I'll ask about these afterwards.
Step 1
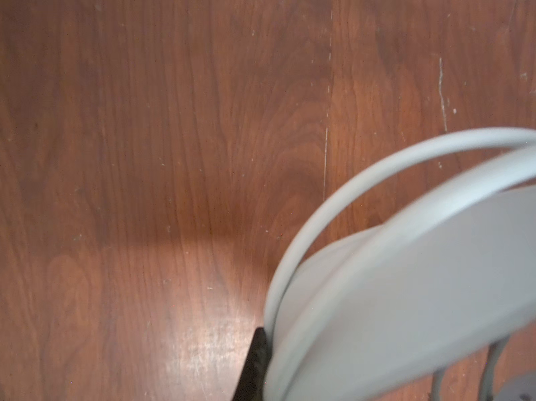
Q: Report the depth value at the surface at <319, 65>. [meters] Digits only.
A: 0.149
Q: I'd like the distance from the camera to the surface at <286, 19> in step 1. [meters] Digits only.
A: 0.142
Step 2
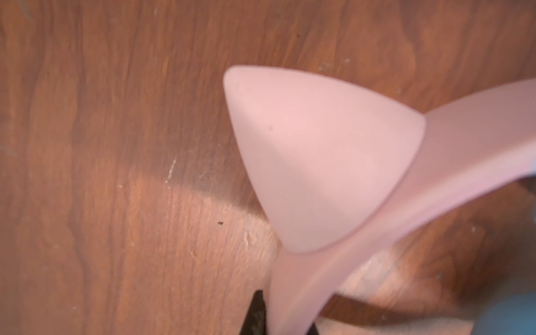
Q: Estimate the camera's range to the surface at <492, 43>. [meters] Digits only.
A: 0.091
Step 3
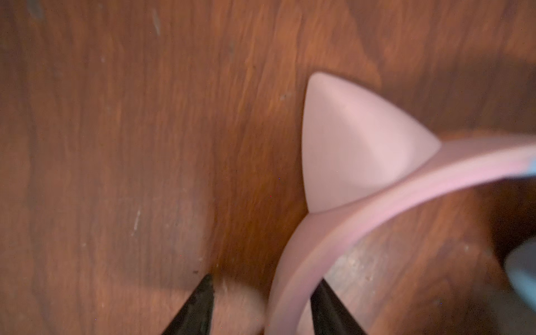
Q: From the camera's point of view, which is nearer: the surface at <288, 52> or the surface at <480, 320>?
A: surface at <288, 52>
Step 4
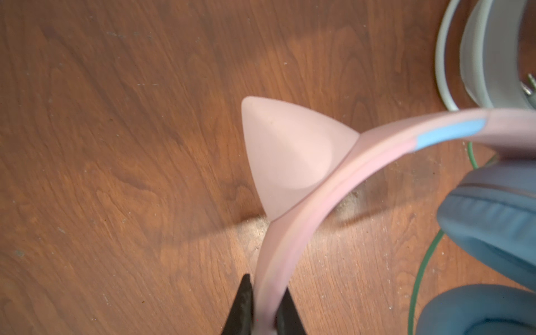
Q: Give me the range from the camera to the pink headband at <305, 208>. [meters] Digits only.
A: 0.064
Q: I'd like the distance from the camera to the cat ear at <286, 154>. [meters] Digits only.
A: 0.068
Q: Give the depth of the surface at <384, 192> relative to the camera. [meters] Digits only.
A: 0.211
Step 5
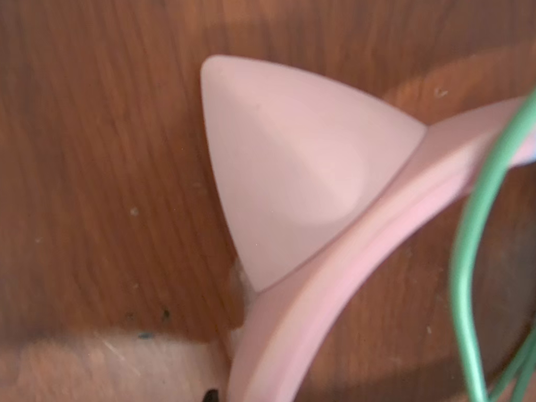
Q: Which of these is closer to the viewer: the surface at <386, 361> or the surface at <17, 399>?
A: surface at <17, 399>
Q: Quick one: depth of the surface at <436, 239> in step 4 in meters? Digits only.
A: 0.237
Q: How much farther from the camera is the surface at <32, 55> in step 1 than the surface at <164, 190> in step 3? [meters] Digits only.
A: 0.028
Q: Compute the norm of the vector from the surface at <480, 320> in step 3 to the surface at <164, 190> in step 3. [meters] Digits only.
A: 0.187
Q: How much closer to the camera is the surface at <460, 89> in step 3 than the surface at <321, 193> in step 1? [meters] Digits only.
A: 0.076
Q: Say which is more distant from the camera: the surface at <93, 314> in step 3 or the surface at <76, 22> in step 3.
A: surface at <93, 314> in step 3
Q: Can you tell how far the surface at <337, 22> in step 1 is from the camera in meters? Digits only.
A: 0.151
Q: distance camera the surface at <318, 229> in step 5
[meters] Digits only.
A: 0.067
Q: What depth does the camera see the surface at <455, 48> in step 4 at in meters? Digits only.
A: 0.184
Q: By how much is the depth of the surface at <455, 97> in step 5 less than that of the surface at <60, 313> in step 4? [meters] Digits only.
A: 0.083
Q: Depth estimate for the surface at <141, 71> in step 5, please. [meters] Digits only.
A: 0.078
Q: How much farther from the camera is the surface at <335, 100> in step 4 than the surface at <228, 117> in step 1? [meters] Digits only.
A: 0.043
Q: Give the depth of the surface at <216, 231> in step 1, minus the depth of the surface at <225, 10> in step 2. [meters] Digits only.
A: 0.047
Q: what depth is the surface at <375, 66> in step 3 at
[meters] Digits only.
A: 0.076
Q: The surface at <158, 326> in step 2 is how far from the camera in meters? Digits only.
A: 0.155
